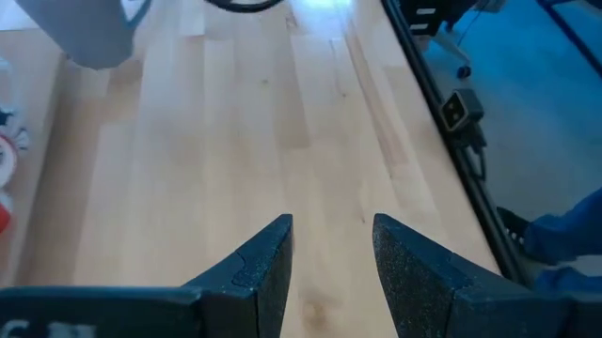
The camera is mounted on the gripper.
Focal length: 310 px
how far do the fingers have to go forward to get to the mug near [87, 24]
(Unit: centimeters)
Answer: 27.5cm
Aligning with the mug near [87, 24]. Lateral correction? Vertical correction in centimeters?
Answer: 25.3cm to the left, then 9.5cm up
